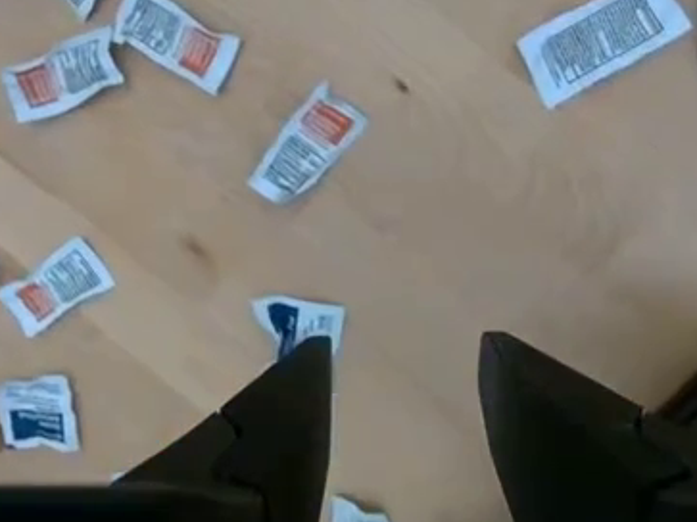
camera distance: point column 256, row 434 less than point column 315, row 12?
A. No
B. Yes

B.

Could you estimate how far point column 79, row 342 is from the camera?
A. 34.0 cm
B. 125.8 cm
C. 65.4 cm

A.

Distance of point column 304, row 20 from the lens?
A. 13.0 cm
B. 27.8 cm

B.

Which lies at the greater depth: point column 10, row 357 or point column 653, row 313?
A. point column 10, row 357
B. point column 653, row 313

A.

